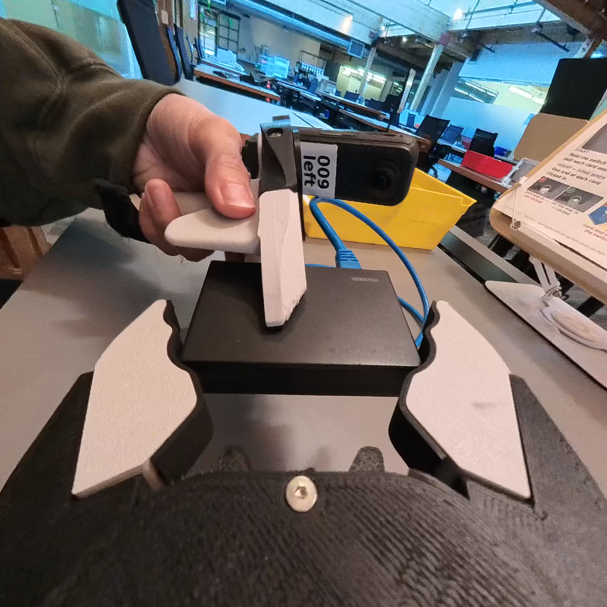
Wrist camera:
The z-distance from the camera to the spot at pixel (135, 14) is 89.6 centimeters.
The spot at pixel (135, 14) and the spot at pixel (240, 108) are 40.0 centimeters apart.
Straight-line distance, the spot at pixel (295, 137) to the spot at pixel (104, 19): 649.0 centimeters.
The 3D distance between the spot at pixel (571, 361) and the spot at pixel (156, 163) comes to 49.3 centimeters.
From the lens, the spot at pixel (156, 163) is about 17.7 centimeters away.
